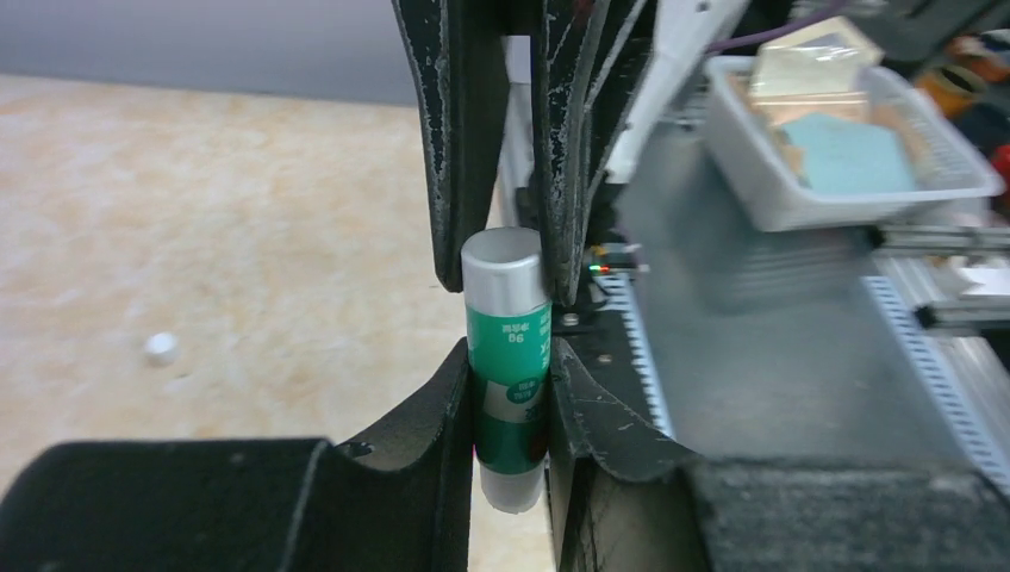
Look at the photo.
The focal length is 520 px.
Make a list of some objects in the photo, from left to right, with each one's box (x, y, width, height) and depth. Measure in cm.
- small white cap: [144, 332, 36, 34]; 42.5 cm
- small white cap: [480, 462, 64, 52]; 13.1 cm
- white plastic bin: [703, 56, 300, 175]; 61.9 cm
- light blue cloth: [783, 113, 135, 84]; 70.3 cm

